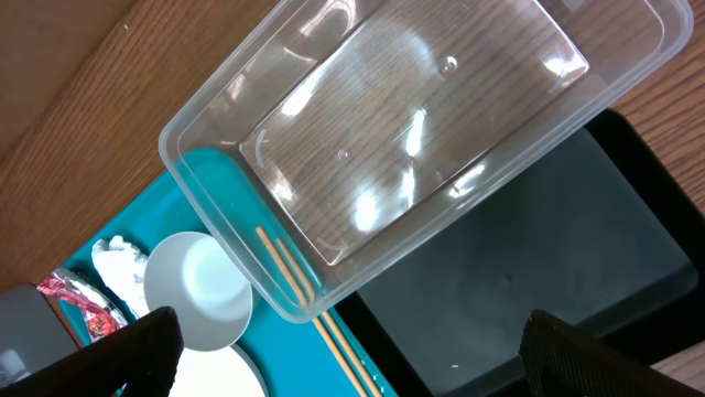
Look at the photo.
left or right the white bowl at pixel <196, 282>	left
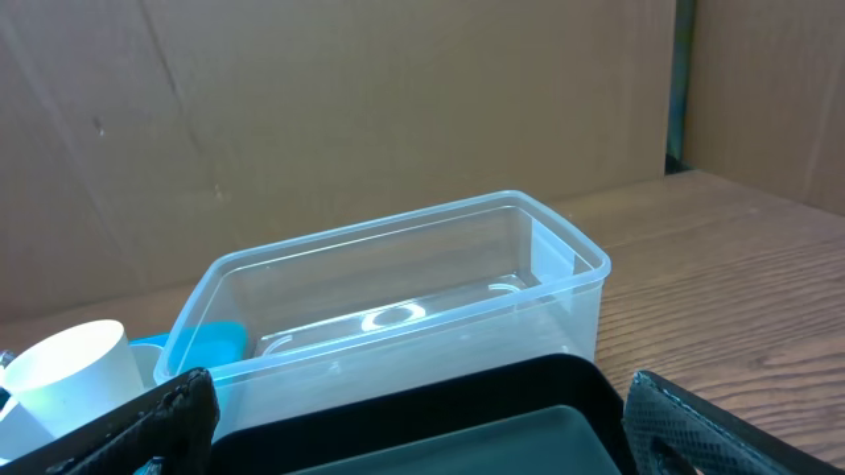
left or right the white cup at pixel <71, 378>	left
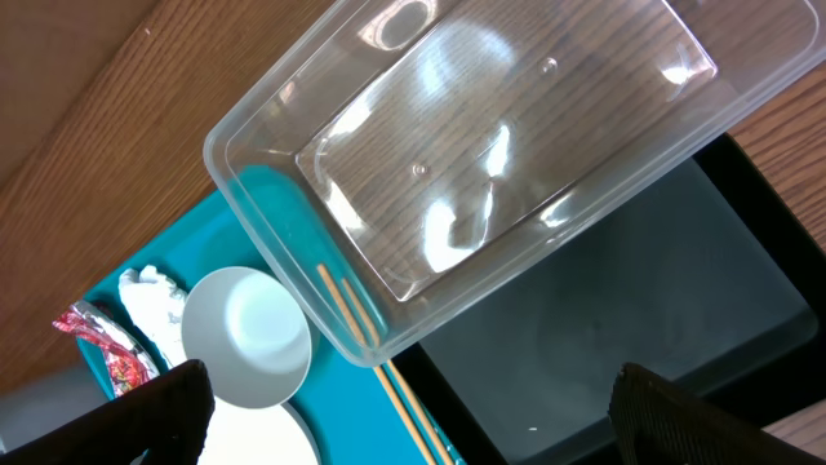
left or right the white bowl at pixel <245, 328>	left
